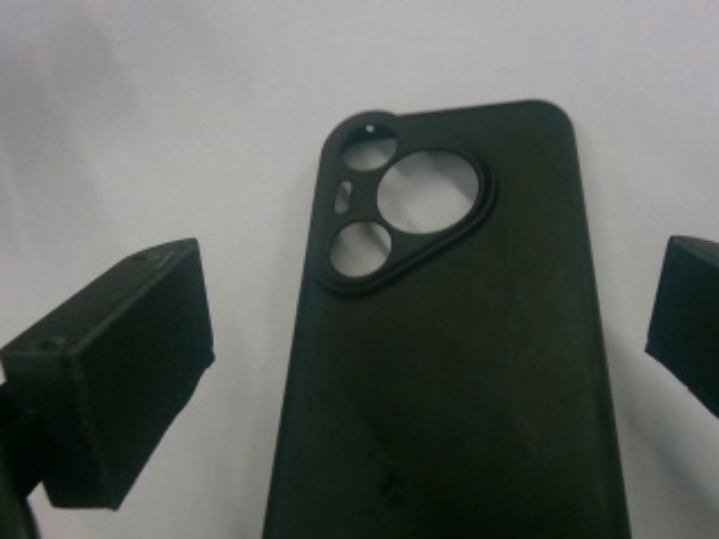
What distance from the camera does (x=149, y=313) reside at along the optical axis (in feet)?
0.246

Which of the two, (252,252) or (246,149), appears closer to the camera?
(252,252)

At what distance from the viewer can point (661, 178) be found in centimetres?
13.0

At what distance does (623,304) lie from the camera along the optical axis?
0.385 ft

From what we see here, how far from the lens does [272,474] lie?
0.115m

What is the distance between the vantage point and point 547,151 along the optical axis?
0.436ft

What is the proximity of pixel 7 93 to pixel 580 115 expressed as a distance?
0.258 meters

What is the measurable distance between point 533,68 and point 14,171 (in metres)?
0.211

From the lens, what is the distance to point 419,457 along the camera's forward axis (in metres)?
0.105

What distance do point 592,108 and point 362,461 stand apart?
0.124m

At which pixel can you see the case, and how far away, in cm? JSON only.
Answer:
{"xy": [448, 371], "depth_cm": 11.2}

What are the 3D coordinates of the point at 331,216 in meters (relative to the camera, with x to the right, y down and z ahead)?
(-0.008, -0.015, 0.140)

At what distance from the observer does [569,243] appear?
0.118m

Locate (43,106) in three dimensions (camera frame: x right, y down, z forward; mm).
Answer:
(-142, -74, 230)

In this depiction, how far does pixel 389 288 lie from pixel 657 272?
0.068 m

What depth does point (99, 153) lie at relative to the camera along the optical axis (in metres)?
0.203

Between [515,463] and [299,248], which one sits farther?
[299,248]

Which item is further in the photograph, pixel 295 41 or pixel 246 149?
pixel 295 41
